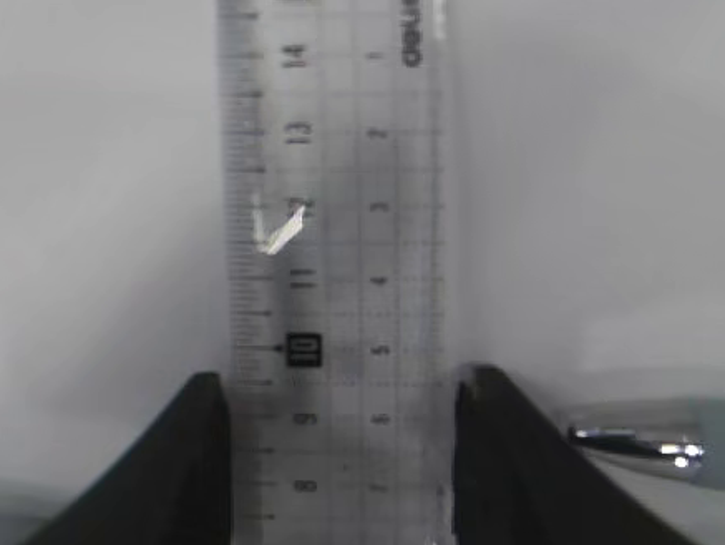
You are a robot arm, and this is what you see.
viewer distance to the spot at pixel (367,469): 0.120 m
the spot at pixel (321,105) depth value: 0.109 m
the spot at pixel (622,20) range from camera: 0.105 m
